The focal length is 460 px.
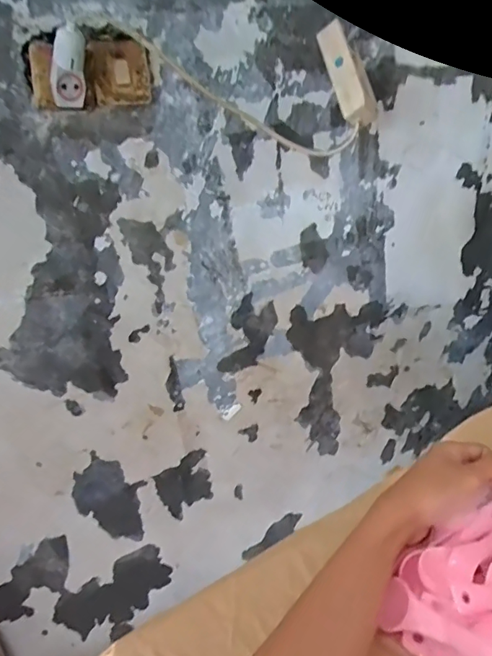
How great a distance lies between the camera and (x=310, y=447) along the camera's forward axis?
1058 mm

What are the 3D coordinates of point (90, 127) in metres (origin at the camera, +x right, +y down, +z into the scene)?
(-0.220, -0.283, 0.649)

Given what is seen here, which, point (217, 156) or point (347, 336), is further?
point (347, 336)

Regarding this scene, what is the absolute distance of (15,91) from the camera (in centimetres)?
63.3

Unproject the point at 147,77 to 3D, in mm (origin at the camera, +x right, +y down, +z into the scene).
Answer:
(-139, -355, 654)

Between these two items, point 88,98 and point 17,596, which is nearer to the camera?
point 88,98

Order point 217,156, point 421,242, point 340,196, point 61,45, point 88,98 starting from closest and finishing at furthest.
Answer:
point 61,45
point 88,98
point 217,156
point 340,196
point 421,242

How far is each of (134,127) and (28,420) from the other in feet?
1.667

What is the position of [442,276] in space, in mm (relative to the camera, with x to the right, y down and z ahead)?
(438, -115, 1025)

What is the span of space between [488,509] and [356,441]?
0.732 metres

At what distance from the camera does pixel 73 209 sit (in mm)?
693

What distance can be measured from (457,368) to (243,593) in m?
0.942

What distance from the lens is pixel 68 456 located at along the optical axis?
83.9 centimetres

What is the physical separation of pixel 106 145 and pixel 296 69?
0.329 meters

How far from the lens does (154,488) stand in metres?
0.937

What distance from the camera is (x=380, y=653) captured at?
0.322 meters

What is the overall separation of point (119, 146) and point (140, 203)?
8.8cm

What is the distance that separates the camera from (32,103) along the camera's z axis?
0.621m

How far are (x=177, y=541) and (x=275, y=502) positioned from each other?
23.8 cm

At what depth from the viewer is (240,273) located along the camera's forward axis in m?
0.837

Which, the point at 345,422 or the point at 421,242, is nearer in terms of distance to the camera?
the point at 421,242

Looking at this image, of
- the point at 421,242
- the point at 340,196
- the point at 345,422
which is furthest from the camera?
the point at 345,422

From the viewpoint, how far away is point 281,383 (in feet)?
3.173
